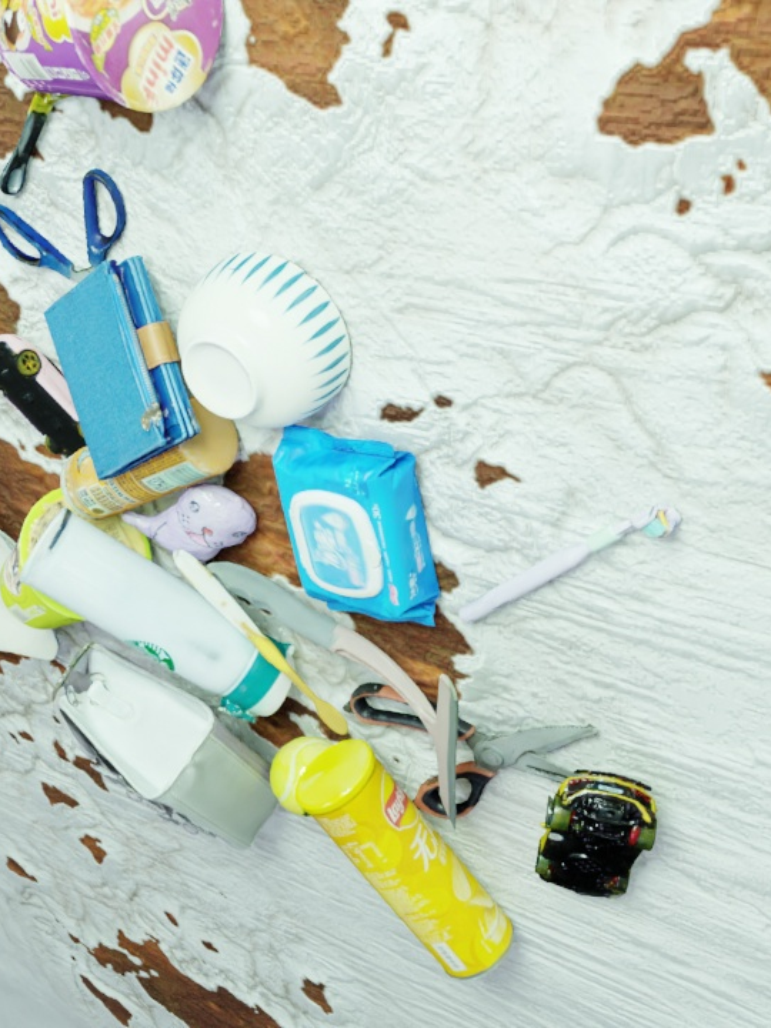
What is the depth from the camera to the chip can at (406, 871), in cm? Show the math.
Opposite edges: (290, 741), (501, 954)
Physical size parallel to the image plane ≈ 23.8 cm
Size in pixels = sqrt((501 - 290)^2 + (954 - 741)^2) = 300 px
Focal length ≈ 1310 px
Depth = focal length * physical size / size in pixels = 1310 * 23.8 / 300 = 103.9 cm
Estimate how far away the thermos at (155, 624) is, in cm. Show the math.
Opposite edges: (37, 539), (286, 697)
Physical size parallel to the image plane ≈ 22.8 cm
Size in pixels = sqrt((286 - 37)^2 + (697 - 539)^2) = 295 px
Depth = focal length * physical size / size in pixels = 1310 * 22.8 / 295 = 101.2 cm
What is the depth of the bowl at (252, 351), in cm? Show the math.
Opposite edges: (175, 337), (350, 339)
Physical size parallel to the image plane ≈ 11.2 cm
Size in pixels = sqrt((350 - 175)^2 + (339 - 337)^2) = 175 px
Depth = focal length * physical size / size in pixels = 1310 * 11.2 / 175 = 83.8 cm
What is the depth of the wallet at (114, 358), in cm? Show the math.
Opposite edges: (91, 269), (151, 458)
Physical size parallel to the image plane ≈ 13.7 cm
Size in pixels = sqrt((151 - 91)^2 + (458 - 269)^2) = 198 px
Depth = focal length * physical size / size in pixels = 1310 * 13.7 / 198 = 90.6 cm
